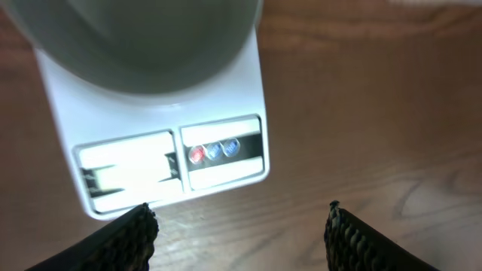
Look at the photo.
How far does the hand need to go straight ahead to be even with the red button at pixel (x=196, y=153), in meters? Estimated 0.102m.
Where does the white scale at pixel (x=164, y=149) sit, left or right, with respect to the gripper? Should be left.
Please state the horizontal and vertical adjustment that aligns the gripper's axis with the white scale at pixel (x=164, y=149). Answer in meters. You'd move 0.060m to the left and 0.021m down.
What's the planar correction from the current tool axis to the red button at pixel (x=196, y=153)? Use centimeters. Move the gripper 3.6cm to the left and 2.8cm down.
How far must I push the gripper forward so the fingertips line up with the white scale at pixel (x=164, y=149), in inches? 3.7in more.
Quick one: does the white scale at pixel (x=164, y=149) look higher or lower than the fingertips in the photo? In the photo, the white scale at pixel (x=164, y=149) appears higher than the fingertips.
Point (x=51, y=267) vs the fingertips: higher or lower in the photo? In the photo, point (x=51, y=267) appears lower than the fingertips.
